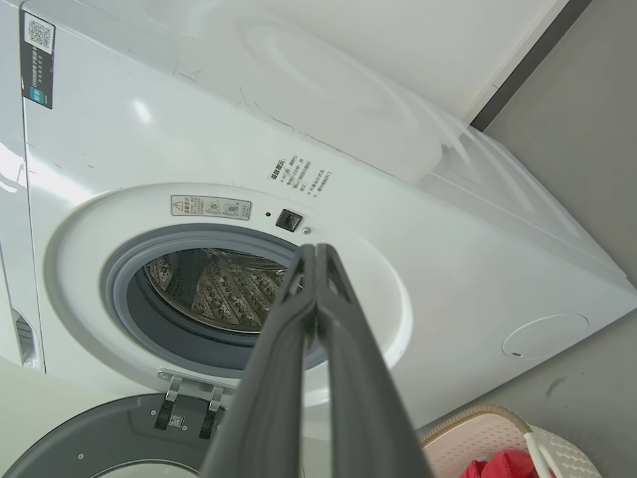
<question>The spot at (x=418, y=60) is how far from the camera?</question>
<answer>It's about 758 mm away.</answer>
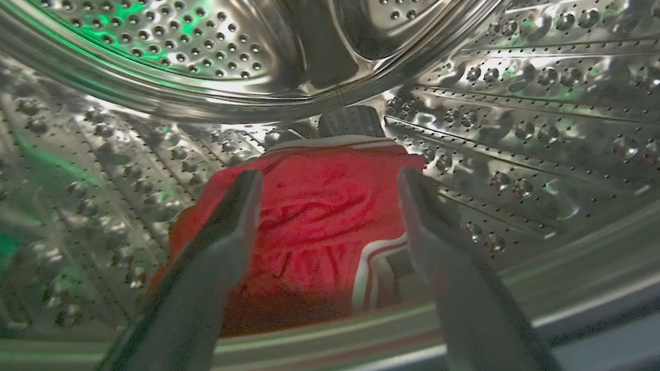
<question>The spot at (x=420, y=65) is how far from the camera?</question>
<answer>It's about 373 mm away.</answer>
